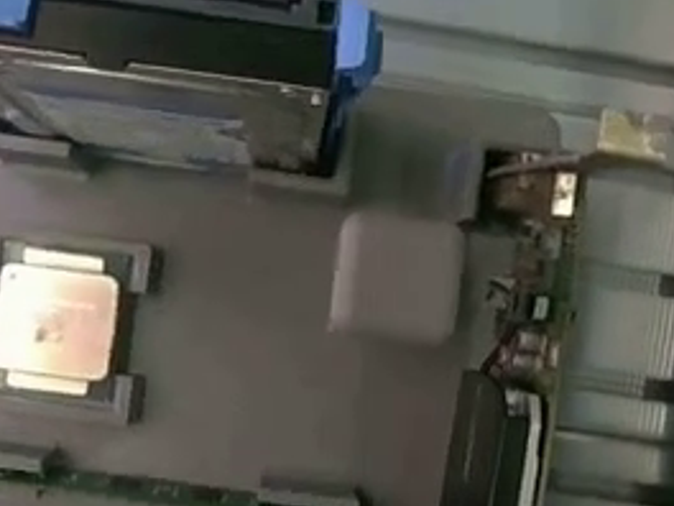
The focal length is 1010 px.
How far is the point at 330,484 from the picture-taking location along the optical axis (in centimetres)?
36.6

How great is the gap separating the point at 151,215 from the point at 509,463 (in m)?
0.158

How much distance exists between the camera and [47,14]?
0.730 ft

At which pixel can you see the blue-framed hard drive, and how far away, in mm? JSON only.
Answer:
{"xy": [121, 67], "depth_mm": 223}

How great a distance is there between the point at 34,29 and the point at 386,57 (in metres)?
0.185

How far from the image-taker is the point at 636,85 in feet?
1.277

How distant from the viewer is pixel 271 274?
1.212ft

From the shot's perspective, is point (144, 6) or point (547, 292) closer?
point (144, 6)

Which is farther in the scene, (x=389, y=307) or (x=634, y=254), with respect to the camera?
(x=634, y=254)

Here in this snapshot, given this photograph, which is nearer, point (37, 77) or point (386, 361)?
point (37, 77)

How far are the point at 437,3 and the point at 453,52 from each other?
20 mm

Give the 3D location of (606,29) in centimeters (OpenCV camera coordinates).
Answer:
(10.3, -8.5, 39.0)

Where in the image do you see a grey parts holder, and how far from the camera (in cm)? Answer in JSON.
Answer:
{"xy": [261, 348], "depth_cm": 36.7}

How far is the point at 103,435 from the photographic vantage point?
362 mm

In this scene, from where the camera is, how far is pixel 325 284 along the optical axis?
37.1 cm

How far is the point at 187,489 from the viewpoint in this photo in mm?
358

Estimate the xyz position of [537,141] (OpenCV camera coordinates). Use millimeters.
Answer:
(75, -41, 379)

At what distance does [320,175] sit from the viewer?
0.334 metres

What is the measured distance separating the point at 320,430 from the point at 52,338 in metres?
0.102
